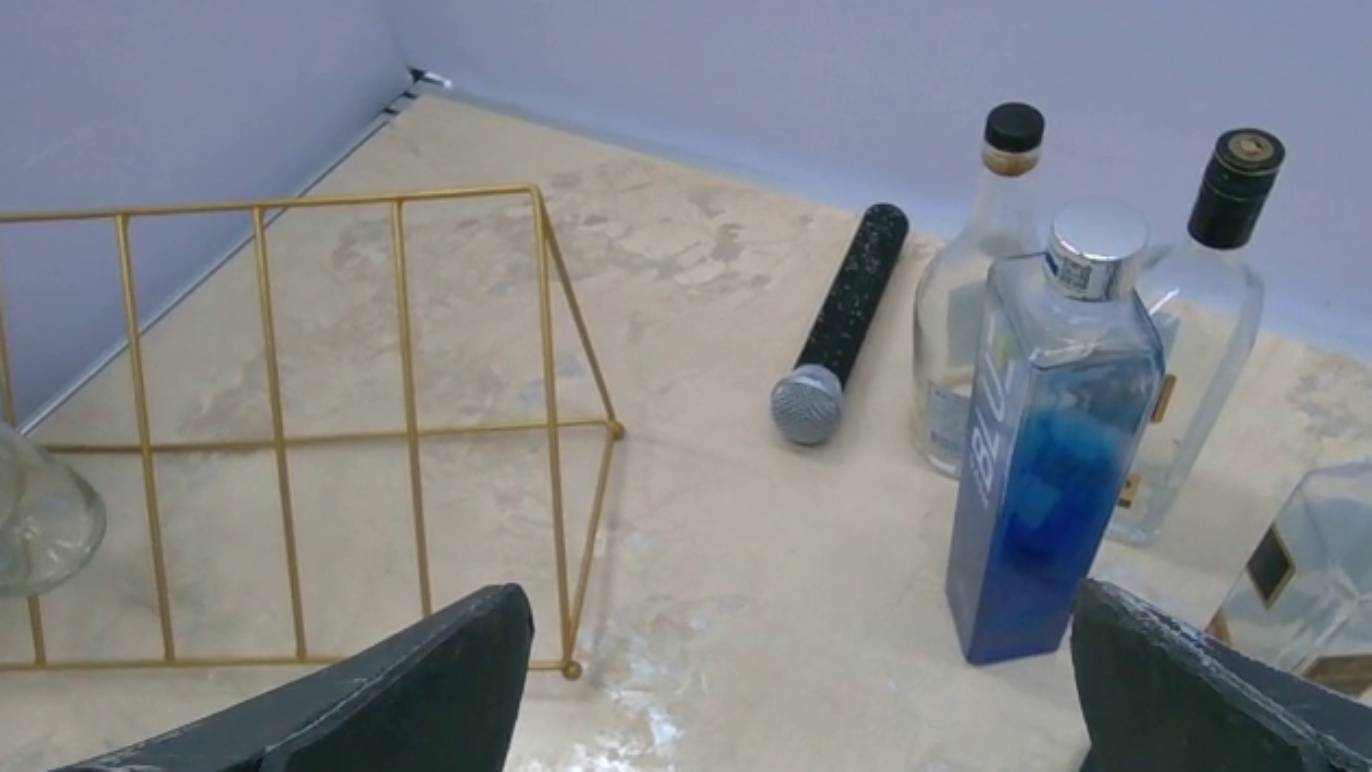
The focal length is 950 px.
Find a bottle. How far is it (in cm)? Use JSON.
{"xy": [1070, 355], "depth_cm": 34.9}
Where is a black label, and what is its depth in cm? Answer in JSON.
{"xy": [1268, 566], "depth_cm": 43.9}
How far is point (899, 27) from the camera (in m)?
0.70
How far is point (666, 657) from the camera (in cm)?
58.7
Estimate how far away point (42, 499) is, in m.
0.56
